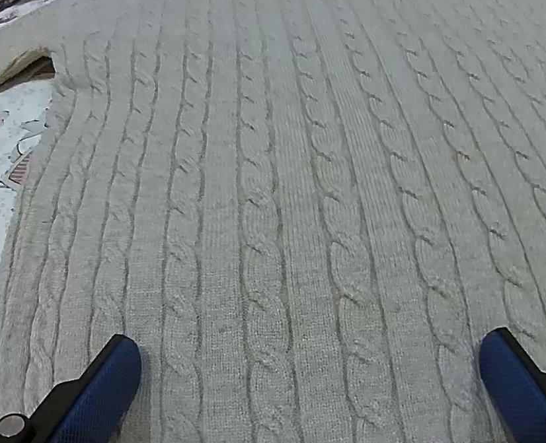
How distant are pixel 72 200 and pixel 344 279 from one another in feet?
0.359

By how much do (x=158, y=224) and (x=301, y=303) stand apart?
57 millimetres

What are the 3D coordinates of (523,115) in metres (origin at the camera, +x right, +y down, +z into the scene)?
(0.113, -0.049, 0.155)

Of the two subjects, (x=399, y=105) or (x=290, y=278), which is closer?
(x=290, y=278)

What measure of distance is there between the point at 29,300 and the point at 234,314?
0.252ft

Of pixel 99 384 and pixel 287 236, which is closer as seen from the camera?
pixel 99 384

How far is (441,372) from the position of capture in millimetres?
101

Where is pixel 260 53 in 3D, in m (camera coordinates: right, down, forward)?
(-0.008, -0.085, 0.194)

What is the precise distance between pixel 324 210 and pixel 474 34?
15.9 cm

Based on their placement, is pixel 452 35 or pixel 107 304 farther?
pixel 452 35

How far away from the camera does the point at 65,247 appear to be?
0.449 ft

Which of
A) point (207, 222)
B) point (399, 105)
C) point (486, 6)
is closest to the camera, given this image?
point (207, 222)

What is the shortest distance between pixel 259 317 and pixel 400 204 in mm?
60

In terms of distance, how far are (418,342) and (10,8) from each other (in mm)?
482

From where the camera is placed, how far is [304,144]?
153 mm

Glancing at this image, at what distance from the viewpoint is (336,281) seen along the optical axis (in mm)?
120

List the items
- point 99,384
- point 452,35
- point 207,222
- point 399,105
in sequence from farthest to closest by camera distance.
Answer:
point 452,35
point 399,105
point 207,222
point 99,384

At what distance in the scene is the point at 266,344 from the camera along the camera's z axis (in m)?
0.111

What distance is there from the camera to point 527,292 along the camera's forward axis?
0.358ft

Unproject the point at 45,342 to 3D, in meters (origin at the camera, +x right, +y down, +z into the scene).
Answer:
(-0.077, 0.040, 0.117)

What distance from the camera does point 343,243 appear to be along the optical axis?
0.127 meters

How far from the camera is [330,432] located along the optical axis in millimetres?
96

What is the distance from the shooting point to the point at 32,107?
0.667 ft
